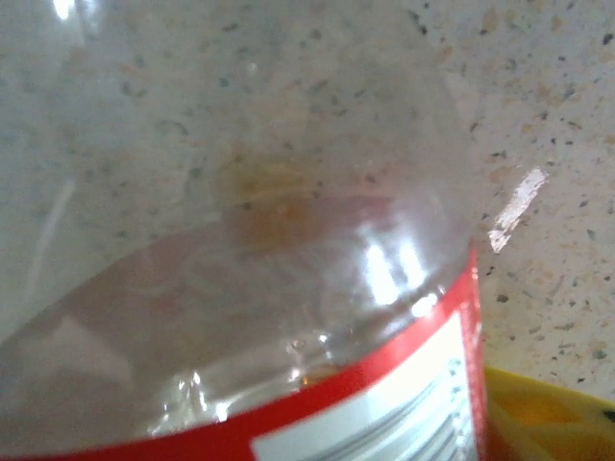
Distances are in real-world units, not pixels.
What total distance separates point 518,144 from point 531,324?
0.044m

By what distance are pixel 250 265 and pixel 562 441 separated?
0.068 metres

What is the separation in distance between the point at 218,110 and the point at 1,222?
0.070 metres

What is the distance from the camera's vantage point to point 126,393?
7.1cm

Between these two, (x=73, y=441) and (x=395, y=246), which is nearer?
(x=73, y=441)

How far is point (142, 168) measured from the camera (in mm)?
92

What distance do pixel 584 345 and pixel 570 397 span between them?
0.100ft

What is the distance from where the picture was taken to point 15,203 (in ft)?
0.325

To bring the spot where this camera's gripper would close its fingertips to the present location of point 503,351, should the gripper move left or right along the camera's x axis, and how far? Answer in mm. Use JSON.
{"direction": "right", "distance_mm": 48}

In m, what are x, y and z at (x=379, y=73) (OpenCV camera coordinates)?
(0.015, -0.034, 0.079)

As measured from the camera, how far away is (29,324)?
109 millimetres

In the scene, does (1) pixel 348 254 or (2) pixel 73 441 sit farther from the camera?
(1) pixel 348 254

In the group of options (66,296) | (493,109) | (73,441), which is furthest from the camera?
(66,296)

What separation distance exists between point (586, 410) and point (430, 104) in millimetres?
63

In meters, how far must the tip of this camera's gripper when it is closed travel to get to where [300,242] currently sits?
0.033

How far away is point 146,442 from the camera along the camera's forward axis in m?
0.058

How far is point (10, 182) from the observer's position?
0.097 metres

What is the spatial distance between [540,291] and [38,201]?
5.05 inches

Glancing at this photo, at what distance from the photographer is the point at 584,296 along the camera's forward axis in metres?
0.087

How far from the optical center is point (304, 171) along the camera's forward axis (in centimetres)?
8.7

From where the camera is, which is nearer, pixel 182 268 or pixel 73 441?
pixel 73 441

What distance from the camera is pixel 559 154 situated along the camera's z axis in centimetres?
7.9

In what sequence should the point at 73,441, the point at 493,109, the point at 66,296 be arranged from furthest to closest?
the point at 66,296, the point at 493,109, the point at 73,441

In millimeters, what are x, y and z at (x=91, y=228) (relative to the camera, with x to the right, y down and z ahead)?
(-57, -2, 98)

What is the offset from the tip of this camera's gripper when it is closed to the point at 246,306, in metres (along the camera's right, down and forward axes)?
(-0.016, -0.017, -0.002)

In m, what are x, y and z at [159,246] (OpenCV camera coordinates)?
(-0.038, 0.003, 0.097)
